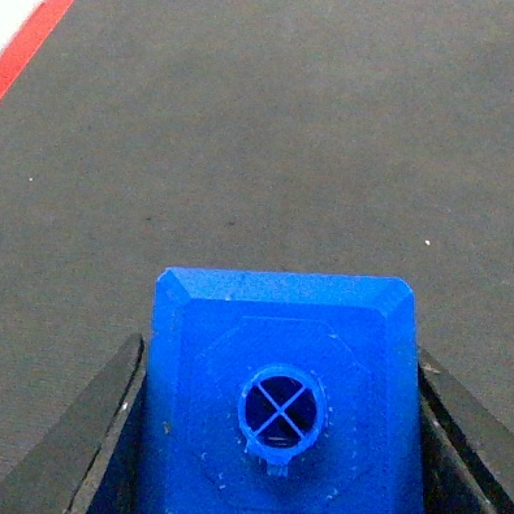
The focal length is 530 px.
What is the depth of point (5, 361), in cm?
36.2
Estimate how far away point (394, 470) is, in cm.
7.5
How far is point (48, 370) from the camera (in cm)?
35.4
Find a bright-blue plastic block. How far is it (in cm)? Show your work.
Position in the image: (281, 404)
Endpoints: (147, 394), (418, 394)
Span in the image = 418 - 147 = 271 px
True span ≈ 4.1 cm
Distance from the camera = focal length × true span / span in the image = 530 × 4.1 / 271 = 8.0 cm
